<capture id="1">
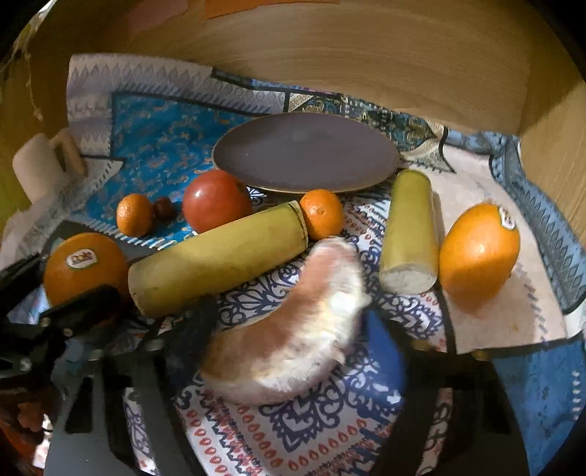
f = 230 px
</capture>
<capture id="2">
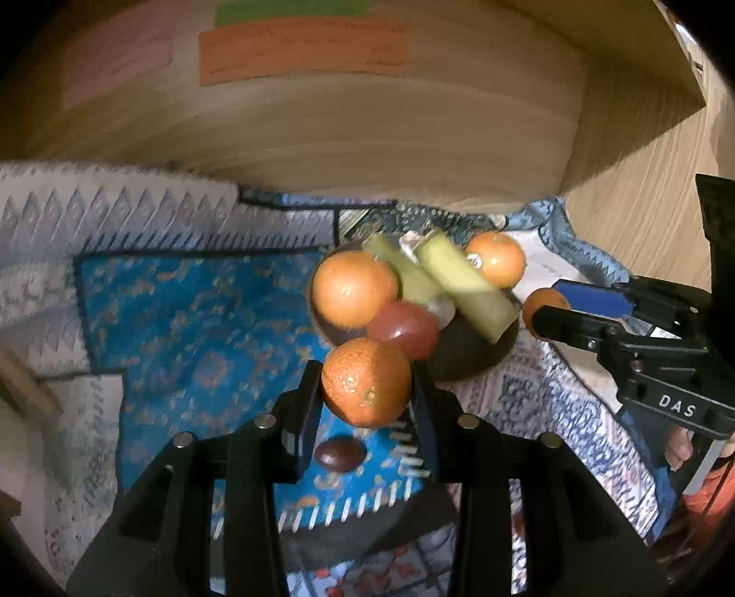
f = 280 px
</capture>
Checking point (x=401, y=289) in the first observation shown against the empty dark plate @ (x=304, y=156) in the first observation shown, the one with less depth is point (x=401, y=289) in the first observation shown.
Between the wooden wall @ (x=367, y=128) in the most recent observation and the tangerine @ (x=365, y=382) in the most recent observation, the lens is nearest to the tangerine.
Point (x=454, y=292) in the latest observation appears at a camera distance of 222 millimetres.
